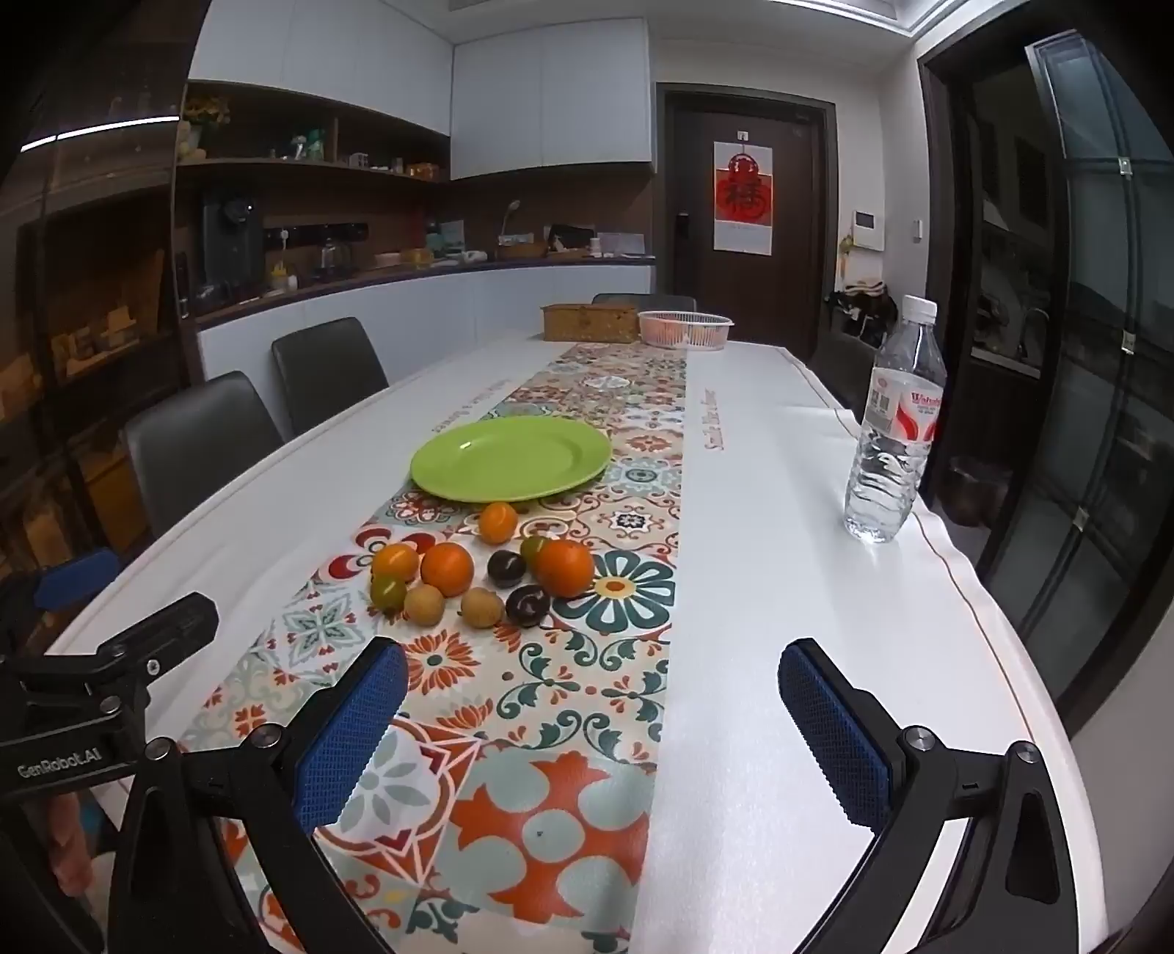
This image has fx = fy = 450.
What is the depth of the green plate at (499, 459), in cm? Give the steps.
True size ≈ 21.8 cm
Edges: (411, 463), (610, 454)
Size in the image = √((610 - 411)² + (463 - 454)²) = 199 px
Distance from the camera = focal length · true size / size in the image = 450 · 21.8 / 199 = 49.3 cm
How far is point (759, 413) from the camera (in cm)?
66.7
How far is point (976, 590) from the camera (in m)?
0.290
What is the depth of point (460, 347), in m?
1.998
